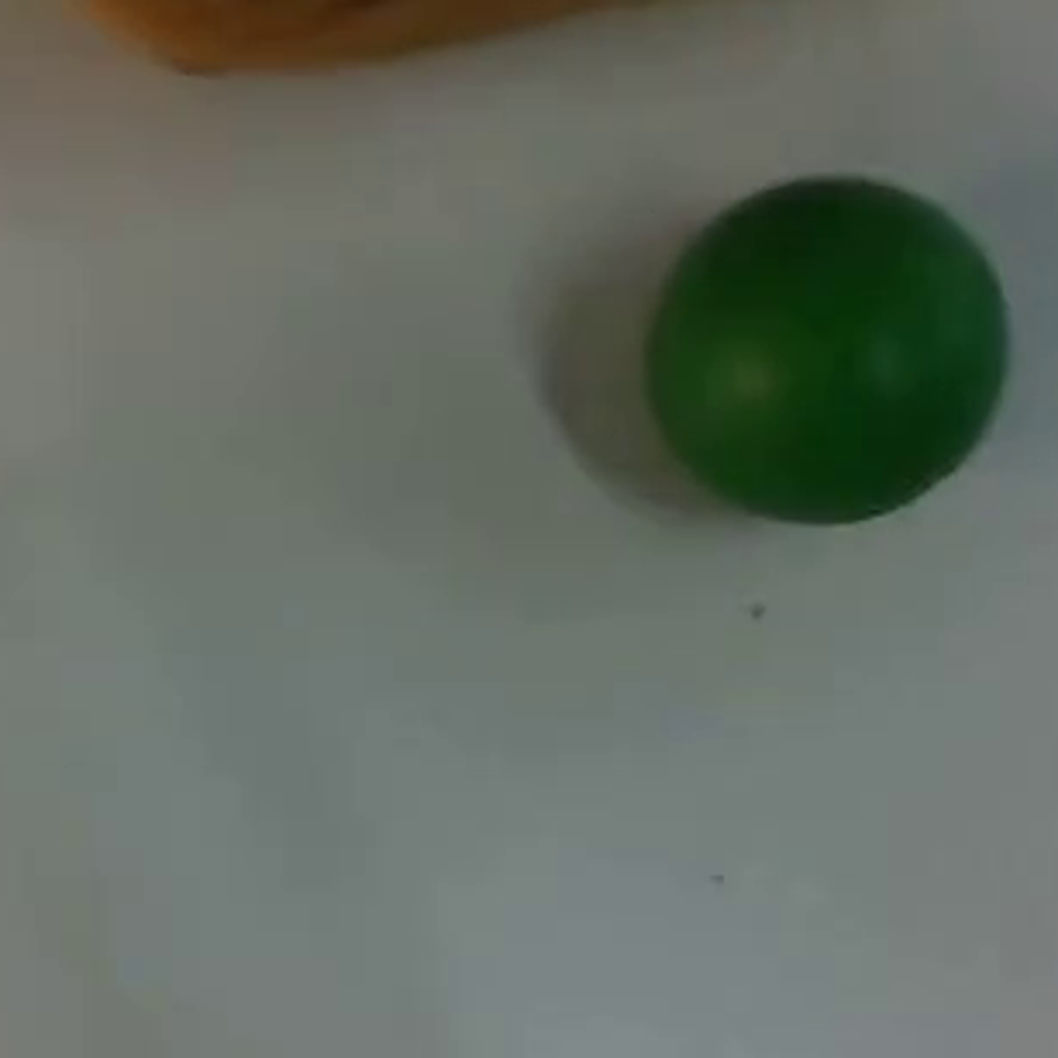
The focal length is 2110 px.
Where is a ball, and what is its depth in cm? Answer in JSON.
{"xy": [828, 346], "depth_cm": 24.7}
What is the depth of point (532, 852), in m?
0.269
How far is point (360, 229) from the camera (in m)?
0.280
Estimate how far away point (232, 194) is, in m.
0.277
